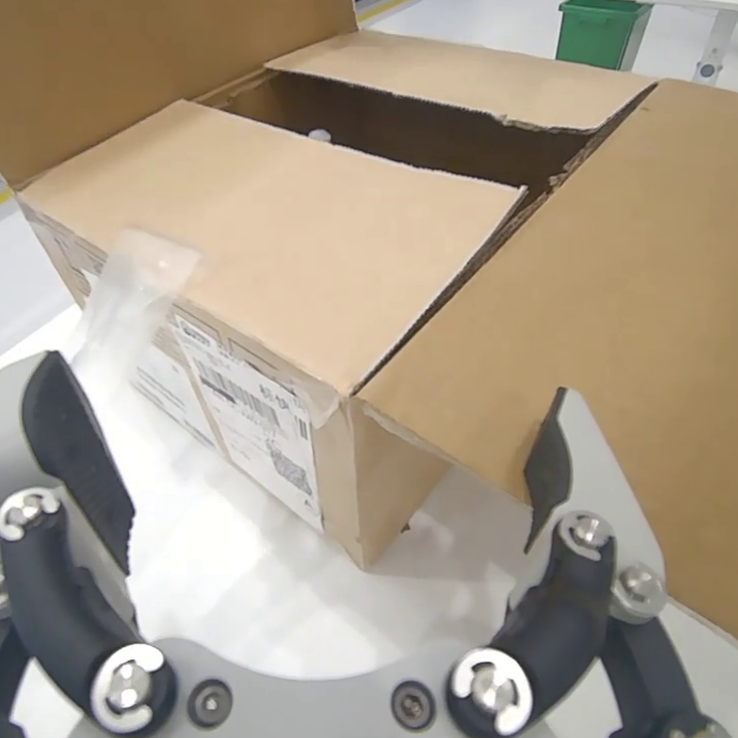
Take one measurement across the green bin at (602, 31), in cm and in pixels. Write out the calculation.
Real size ≈ 27.4 cm
Edges: (560, 19), (643, 34)
Size in pixels = √((643 − 560)² + (34 − 19)²) = 84 px
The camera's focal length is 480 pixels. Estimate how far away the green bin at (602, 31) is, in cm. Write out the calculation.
Distance = focal length × real size ÷ size in pixels = 480 × 27.4 ÷ 84 = 156.6 cm
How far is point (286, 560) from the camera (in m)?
0.278
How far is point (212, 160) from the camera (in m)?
0.246
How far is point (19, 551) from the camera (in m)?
0.069
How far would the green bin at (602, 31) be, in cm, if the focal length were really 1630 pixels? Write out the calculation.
Distance = focal length × real size ÷ size in pixels = 1630 × 27.4 ÷ 84 = 531.7 cm
